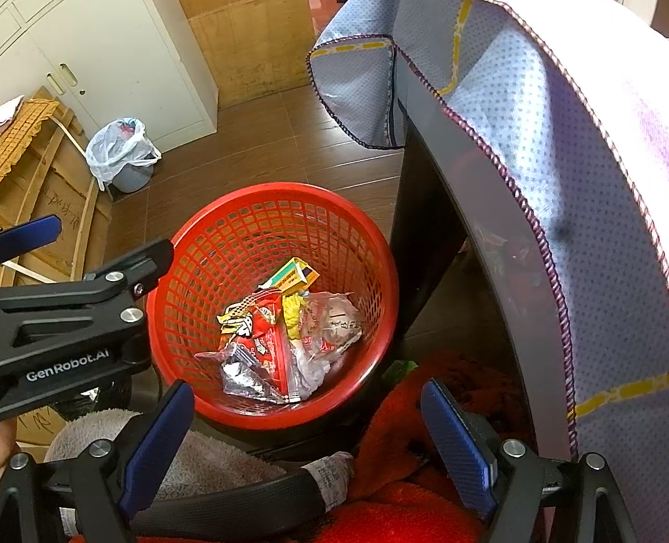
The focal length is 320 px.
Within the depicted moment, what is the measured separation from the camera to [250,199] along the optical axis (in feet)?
0.942

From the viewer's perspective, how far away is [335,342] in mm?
316

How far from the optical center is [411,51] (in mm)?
142

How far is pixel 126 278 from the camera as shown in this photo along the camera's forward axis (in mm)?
98

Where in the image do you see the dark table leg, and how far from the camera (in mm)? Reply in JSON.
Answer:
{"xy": [428, 234], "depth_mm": 341}

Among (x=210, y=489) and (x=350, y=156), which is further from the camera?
(x=350, y=156)

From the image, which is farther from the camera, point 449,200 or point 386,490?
point 449,200

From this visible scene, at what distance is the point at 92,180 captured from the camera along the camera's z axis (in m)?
0.918

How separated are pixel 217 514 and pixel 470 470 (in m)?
0.154

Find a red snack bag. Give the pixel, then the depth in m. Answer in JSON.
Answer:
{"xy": [261, 338], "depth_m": 0.293}

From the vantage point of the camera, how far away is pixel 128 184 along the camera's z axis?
40.13 inches

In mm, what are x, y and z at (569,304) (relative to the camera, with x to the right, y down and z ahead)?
(69, 8, 75)

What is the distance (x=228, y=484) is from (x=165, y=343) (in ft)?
0.418

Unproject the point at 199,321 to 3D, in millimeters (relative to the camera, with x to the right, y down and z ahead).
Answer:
(-136, 49, 302)

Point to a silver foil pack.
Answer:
[243,372]

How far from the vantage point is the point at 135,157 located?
0.943m

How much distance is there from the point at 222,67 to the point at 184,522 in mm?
1604

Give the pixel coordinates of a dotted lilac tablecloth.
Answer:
(594,203)

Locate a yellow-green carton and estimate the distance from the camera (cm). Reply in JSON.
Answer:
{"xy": [292, 276], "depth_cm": 33.4}

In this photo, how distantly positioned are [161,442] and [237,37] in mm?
1552

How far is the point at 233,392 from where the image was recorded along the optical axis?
0.263 meters

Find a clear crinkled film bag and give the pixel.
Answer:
(329, 325)

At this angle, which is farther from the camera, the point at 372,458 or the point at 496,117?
the point at 372,458
